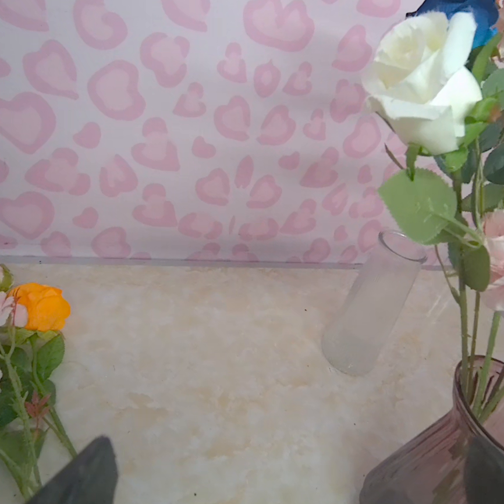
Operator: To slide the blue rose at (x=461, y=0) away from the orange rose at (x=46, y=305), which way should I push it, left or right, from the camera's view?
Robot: right
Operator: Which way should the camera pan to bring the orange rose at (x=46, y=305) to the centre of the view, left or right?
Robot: left
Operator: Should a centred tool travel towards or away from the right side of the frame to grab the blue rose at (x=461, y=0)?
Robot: towards
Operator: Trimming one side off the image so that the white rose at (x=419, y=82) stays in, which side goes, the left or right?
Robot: left
